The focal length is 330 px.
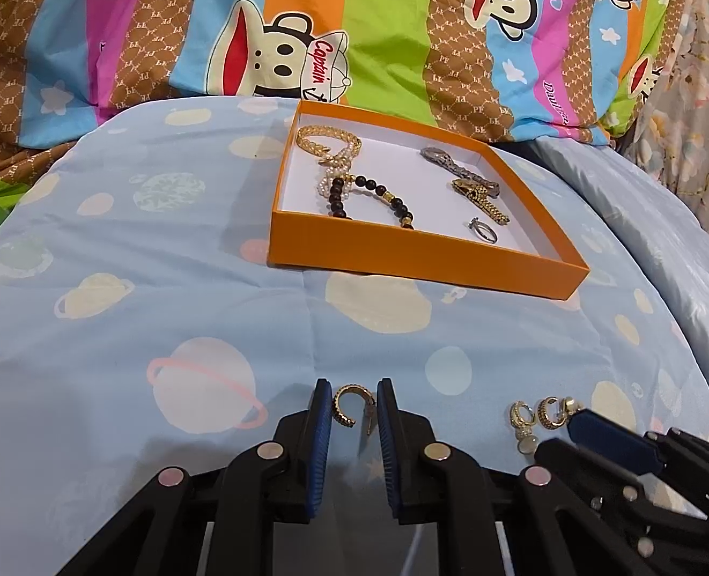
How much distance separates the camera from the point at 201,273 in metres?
0.153

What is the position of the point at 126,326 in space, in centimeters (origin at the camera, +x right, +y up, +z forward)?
(-10.2, -1.6, 12.3)

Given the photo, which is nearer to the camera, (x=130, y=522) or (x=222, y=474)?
(x=130, y=522)

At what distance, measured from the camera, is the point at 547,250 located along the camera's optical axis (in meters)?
0.231

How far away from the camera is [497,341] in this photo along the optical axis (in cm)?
16.6

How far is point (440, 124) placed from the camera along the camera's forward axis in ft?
1.576

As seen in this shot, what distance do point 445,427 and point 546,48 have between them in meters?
0.827

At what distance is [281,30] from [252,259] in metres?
0.410

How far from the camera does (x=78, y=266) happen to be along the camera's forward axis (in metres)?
0.135

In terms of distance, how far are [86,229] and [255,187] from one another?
119 mm

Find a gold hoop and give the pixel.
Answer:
[350,402]

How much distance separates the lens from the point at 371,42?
414mm

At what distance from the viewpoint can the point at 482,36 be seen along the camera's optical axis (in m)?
0.468

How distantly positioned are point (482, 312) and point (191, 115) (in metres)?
0.333

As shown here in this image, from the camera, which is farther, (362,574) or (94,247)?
(94,247)

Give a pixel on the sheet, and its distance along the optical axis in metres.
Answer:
(100, 339), 0.115 metres

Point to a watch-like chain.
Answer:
(479, 198)

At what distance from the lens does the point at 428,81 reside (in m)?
0.469

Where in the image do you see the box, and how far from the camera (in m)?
[405,256], 0.169 m

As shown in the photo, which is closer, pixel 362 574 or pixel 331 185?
pixel 362 574

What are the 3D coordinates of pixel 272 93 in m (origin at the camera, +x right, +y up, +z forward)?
(-0.113, 0.272, 0.395)

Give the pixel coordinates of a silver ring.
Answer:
(484, 230)
